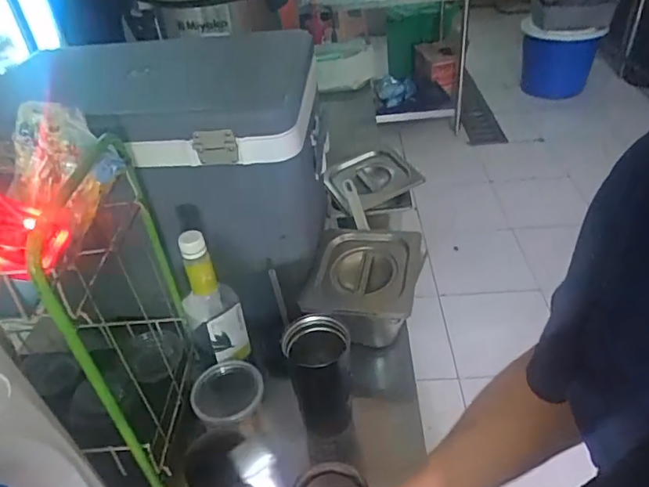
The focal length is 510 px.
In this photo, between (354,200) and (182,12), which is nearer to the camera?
(354,200)

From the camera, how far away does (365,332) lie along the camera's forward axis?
0.816m

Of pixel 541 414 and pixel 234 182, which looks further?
pixel 234 182

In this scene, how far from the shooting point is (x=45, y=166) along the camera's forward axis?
1.804ft

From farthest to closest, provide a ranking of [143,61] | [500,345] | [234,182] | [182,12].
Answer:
[500,345], [182,12], [143,61], [234,182]

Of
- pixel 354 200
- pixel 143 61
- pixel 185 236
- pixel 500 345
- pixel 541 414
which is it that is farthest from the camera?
pixel 500 345

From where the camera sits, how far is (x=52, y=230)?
52.7 centimetres

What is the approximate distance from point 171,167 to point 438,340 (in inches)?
65.60

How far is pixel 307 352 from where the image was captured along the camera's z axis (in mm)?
728

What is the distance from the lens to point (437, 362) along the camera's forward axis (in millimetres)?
2078

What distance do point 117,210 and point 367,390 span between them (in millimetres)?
482

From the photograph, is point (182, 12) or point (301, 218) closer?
point (301, 218)

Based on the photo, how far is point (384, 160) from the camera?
1.052 metres

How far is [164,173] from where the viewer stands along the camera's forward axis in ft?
2.288

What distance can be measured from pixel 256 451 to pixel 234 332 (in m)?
0.310

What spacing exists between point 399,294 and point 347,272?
0.325 feet

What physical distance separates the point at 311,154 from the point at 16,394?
0.520 meters

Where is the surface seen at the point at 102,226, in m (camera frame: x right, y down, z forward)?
(-0.264, -0.020, 0.608)

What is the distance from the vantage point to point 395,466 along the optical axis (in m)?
0.825

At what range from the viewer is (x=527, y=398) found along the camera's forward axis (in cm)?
46.7

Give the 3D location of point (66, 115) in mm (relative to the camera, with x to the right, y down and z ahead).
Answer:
(-283, -140, 563)

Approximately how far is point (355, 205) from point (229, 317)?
12.26 inches

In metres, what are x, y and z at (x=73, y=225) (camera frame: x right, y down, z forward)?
(-0.275, -0.019, 0.561)
